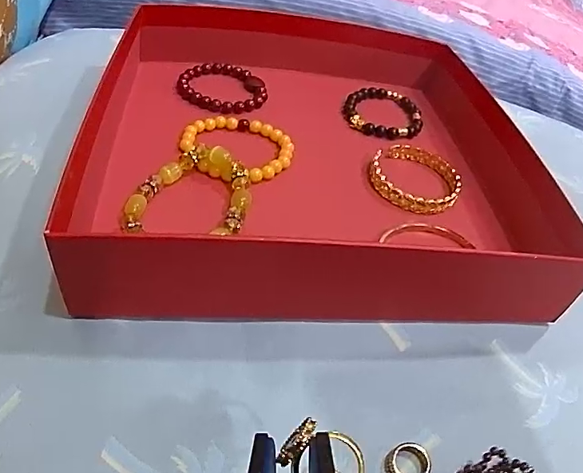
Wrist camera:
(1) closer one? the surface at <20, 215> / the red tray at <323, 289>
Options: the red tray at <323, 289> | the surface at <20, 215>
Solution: the red tray at <323, 289>
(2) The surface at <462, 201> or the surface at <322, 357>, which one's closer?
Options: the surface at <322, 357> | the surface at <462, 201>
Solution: the surface at <322, 357>
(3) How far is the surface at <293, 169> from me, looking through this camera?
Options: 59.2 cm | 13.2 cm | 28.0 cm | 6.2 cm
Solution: 28.0 cm
